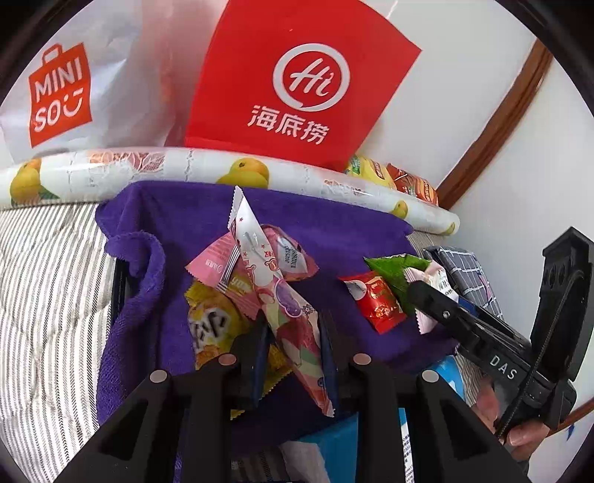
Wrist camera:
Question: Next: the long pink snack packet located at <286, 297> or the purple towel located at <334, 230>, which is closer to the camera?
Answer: the long pink snack packet

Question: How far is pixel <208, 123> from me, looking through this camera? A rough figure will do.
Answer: 0.20 m

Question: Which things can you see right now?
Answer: I can see snack packets, a purple cloth, striped fabric, a patterned roll, a white bag, a red bag or package, a hand, a black device and my gripper.

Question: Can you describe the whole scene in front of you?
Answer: My black gripper is reaching toward a group of colourful snack packets on a purple cloth. Behind them are a patterned roll, a white Miniso bag and a bright red Haidilao bag or package. On the right, a hand is holding a black device, and there is striped fabric on the left.

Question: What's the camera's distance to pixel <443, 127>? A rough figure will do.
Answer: 0.40 m

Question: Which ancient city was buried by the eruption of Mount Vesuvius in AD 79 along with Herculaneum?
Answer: Pompeii

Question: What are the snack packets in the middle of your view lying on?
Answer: They are lying on a purple cloth that looks like a towel.

